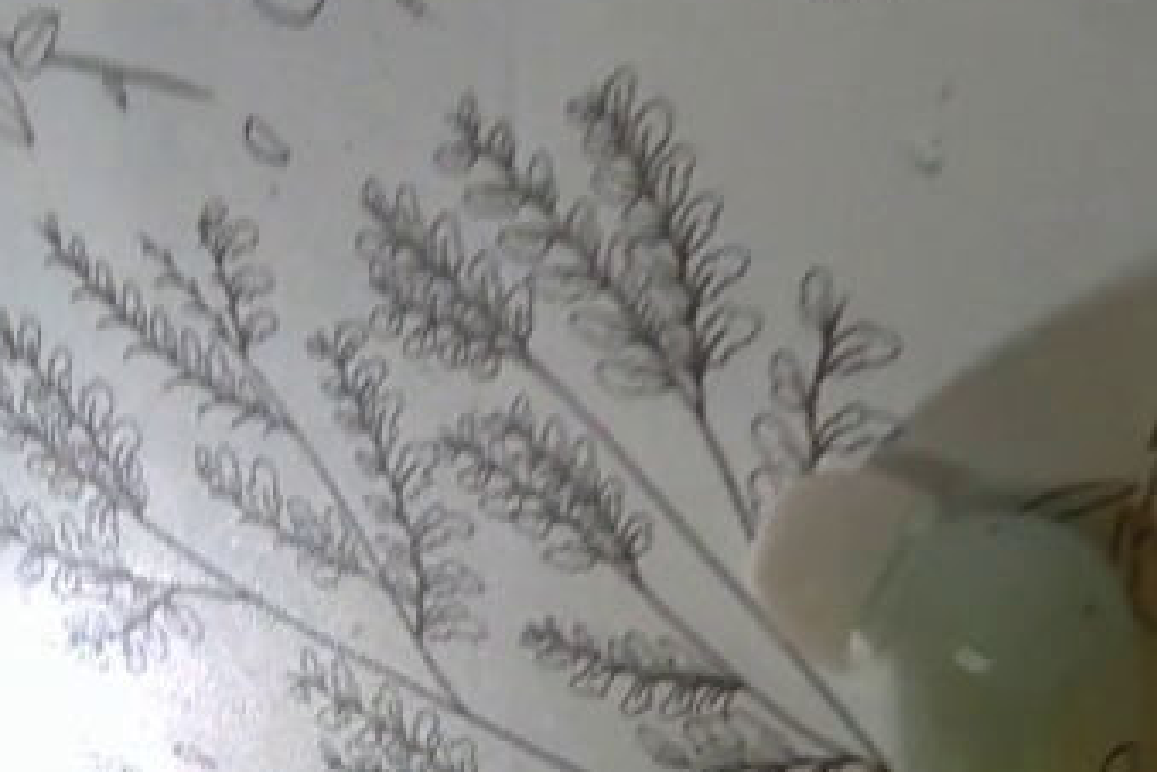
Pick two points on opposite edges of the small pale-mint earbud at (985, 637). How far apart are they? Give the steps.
Actual size ≈ 1.5 cm
Edges: (891, 703), (1101, 556)
Apparent size = sqrt((1101 - 891)^2 + (703 - 556)^2) = 256 px
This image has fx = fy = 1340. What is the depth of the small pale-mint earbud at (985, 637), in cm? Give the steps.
Distance from the camera = focal length * actual size / apparent size = 1340 * 1.5 / 256 = 7.9 cm
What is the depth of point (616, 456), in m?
0.093
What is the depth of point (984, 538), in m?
0.078
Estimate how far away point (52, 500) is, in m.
0.118
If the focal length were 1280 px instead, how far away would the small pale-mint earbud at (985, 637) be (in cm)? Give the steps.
Distance from the camera = focal length * actual size / apparent size = 1280 * 1.5 / 256 = 7.5 cm
